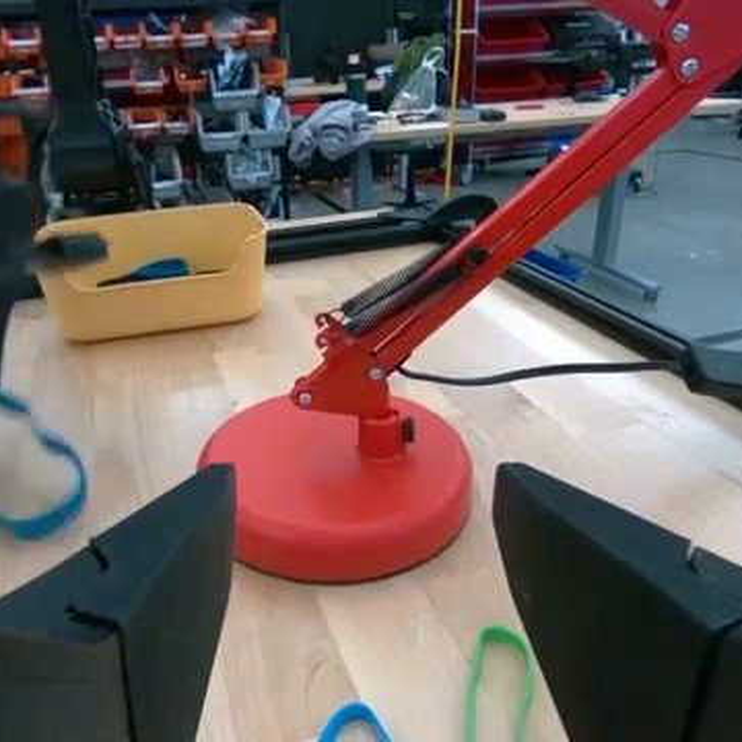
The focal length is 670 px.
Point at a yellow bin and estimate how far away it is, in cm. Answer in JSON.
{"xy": [215, 235], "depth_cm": 67.4}
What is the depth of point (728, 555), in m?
0.304
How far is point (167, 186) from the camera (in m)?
2.164
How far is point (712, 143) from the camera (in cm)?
529.1
